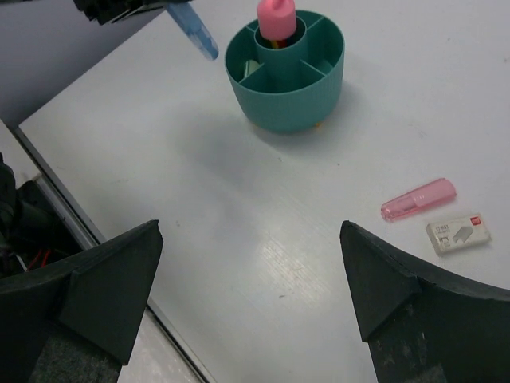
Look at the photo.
In the real scene, the organiser at (279, 109) and the pink-capped cylinder at (440, 191) are separated by 20.8 cm, point to point.
